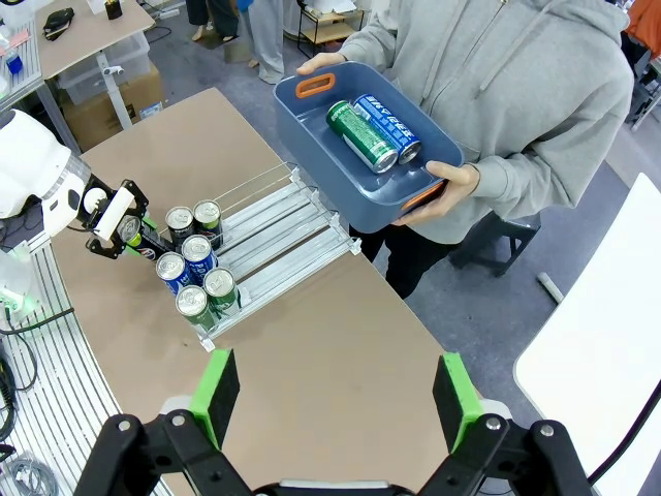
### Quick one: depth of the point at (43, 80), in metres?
Its depth is about 1.19 metres.

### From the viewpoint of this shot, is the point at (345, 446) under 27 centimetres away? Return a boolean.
false

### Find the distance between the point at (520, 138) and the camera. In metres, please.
Depth: 0.53 metres.

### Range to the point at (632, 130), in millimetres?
2701 millimetres.

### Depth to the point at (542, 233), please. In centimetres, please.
Somewhere near 199 centimetres.

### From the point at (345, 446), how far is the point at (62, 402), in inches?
They're about 27 inches apart.

